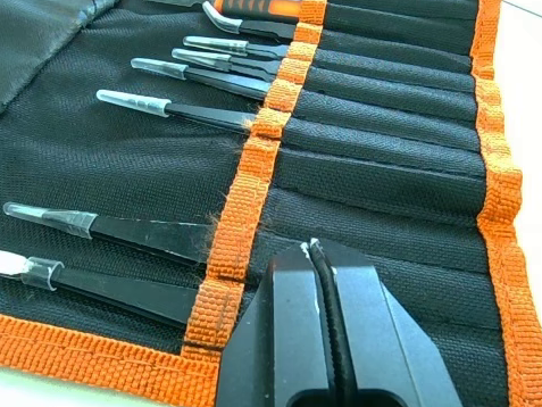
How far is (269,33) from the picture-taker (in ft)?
0.57

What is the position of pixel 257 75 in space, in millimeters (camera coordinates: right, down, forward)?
(-5, -44, 157)

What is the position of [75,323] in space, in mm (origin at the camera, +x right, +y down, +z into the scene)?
(-44, 27, 98)

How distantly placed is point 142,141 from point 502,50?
13.5cm

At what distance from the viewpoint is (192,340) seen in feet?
0.31

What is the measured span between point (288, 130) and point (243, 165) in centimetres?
1.8

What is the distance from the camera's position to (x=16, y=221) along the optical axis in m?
0.12

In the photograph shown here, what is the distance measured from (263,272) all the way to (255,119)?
0.05 metres

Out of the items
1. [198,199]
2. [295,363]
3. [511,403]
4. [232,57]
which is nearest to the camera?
[295,363]

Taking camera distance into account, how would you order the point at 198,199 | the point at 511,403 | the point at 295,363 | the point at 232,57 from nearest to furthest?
the point at 295,363
the point at 511,403
the point at 198,199
the point at 232,57

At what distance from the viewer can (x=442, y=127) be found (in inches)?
5.54

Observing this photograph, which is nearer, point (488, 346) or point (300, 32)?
point (488, 346)

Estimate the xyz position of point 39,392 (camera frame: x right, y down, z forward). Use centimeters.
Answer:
(-4.7, 3.9, 8.7)

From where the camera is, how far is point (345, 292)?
7.2cm

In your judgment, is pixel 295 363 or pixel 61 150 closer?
pixel 295 363

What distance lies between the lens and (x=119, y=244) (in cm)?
11.2

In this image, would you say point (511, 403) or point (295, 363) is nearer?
point (295, 363)

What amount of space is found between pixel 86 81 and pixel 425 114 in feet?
0.38

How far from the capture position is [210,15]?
181 mm

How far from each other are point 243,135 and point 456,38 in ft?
0.33

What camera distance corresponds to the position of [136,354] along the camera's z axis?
0.305ft

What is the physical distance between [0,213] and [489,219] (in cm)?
13.0

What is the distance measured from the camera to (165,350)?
9.5 cm
